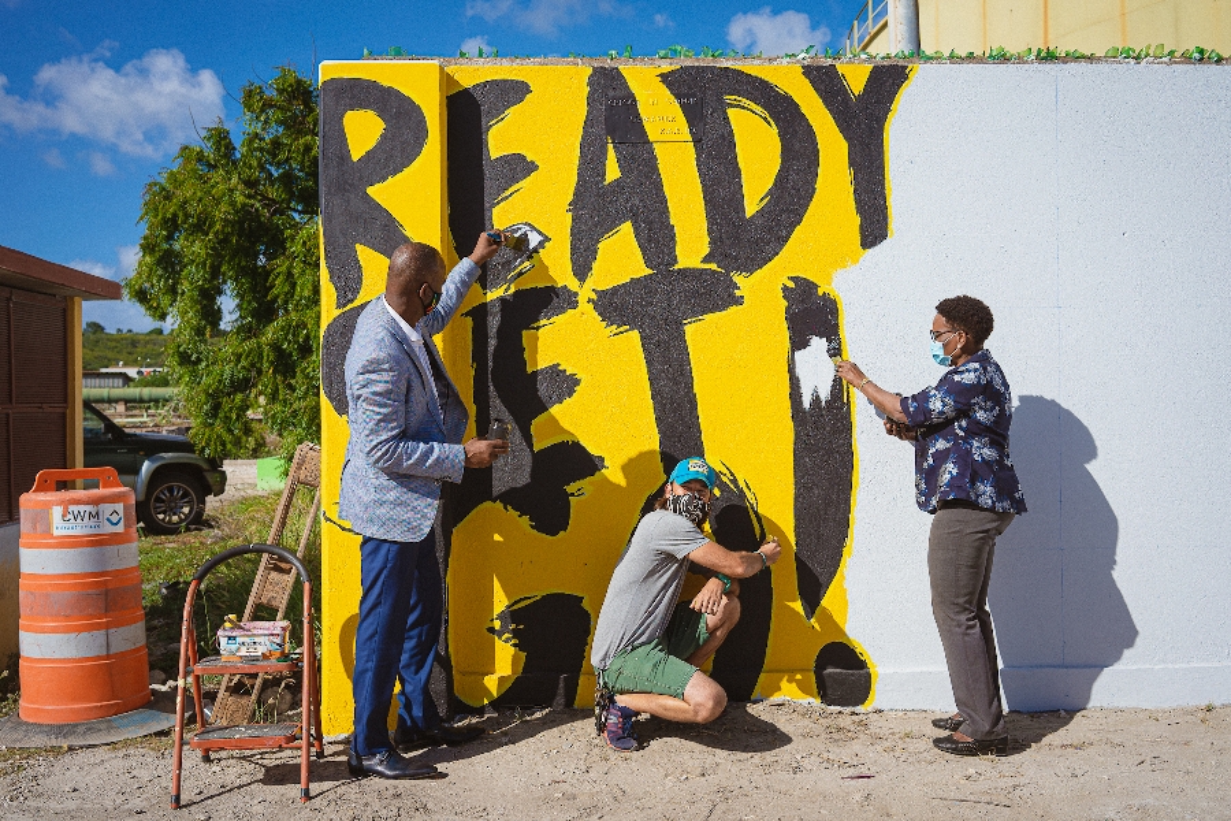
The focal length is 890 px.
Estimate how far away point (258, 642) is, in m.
3.66
